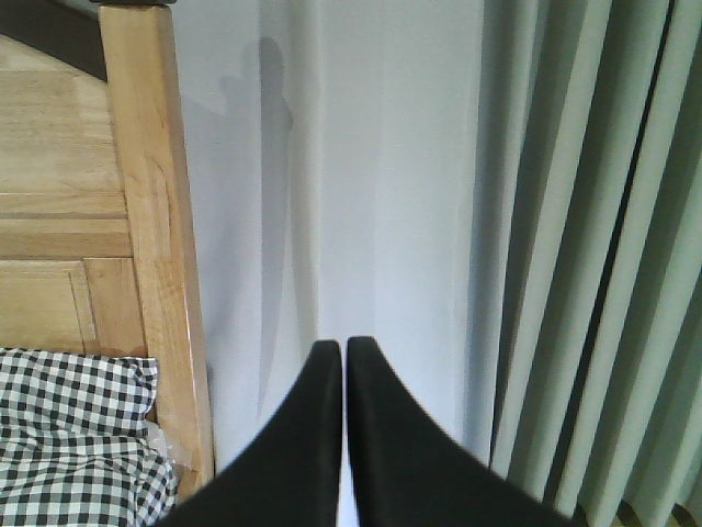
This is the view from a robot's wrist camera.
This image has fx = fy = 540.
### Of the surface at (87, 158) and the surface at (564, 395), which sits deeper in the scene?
The surface at (564, 395).

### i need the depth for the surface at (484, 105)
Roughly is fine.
80 centimetres.

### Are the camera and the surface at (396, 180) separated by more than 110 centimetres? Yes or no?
No.

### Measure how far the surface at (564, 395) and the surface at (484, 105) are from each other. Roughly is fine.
57 centimetres.

